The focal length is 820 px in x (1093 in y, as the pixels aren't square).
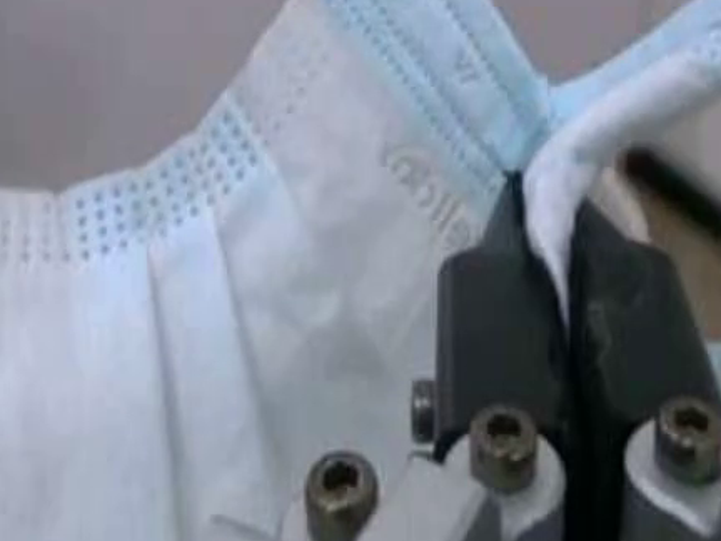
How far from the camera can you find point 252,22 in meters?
0.726

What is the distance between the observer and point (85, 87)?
0.673 m

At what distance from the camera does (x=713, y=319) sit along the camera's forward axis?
3.003 feet

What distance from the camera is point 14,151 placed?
664 mm
